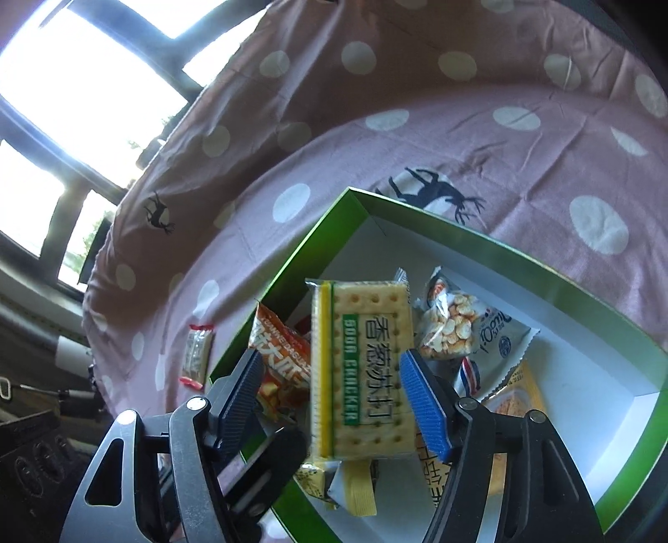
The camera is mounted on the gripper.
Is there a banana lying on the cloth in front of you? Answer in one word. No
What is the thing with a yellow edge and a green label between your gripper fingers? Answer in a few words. A pack of soda crackers
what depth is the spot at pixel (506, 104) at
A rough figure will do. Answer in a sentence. The z-distance from the camera to the spot at pixel (506, 104) is 23 centimeters.
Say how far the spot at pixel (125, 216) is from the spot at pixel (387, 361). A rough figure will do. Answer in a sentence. Between the spot at pixel (125, 216) and the spot at pixel (387, 361), the distance is 64 centimeters.
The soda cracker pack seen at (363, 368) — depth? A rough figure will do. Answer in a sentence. In this image, the depth of the soda cracker pack seen at (363, 368) is roughly 13 centimeters.
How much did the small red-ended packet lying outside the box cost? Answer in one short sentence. I can't tell its price from the photo.
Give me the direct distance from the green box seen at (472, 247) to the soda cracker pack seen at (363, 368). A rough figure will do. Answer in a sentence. The distance from the green box seen at (472, 247) to the soda cracker pack seen at (363, 368) is 9 centimeters.
